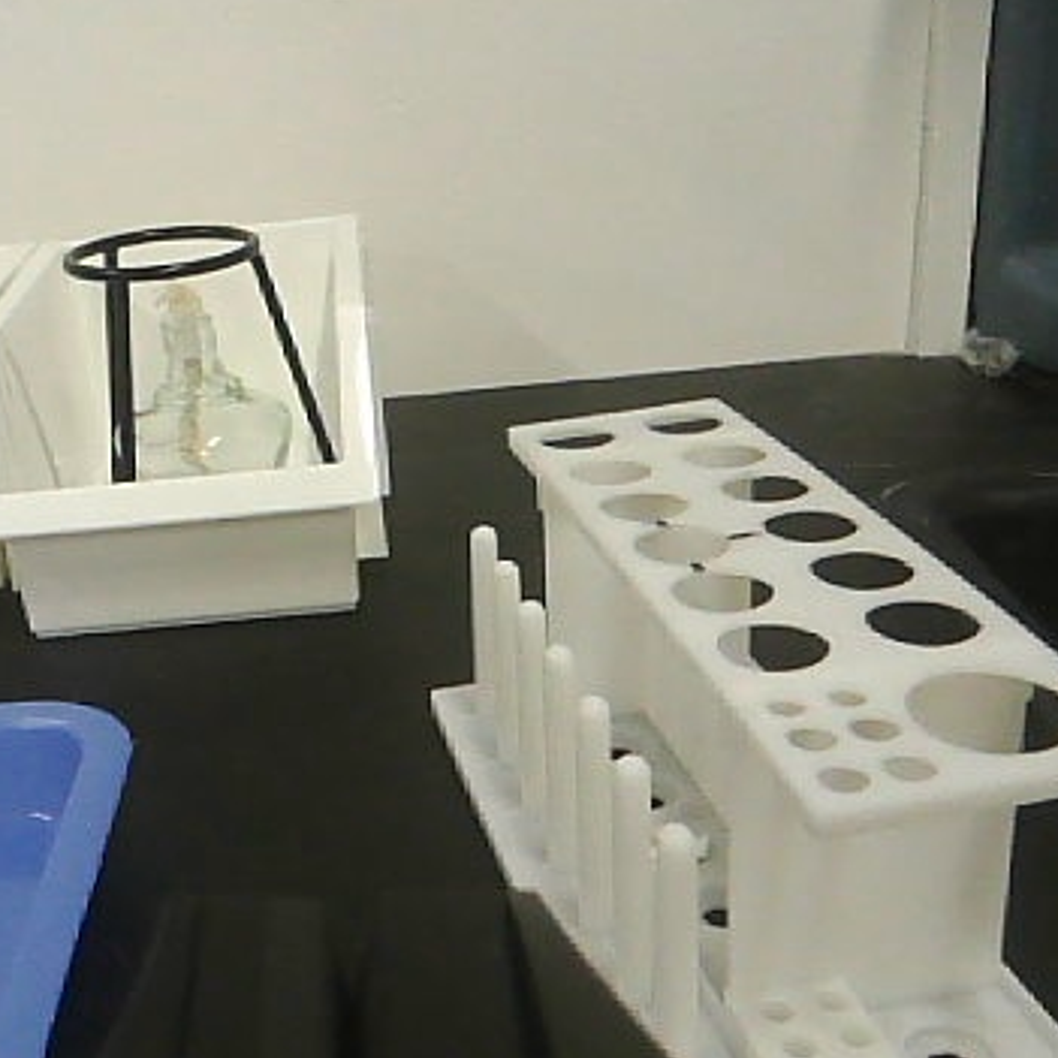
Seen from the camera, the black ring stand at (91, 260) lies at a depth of 0.630 metres.
